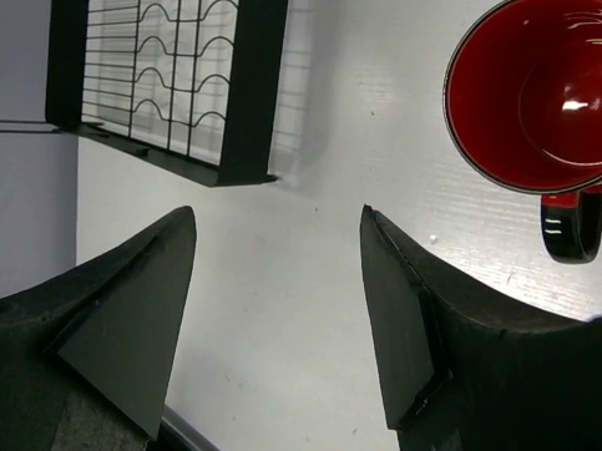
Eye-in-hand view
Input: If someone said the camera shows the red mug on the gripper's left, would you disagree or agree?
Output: disagree
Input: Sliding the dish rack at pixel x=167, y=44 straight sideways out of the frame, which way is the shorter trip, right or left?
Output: left
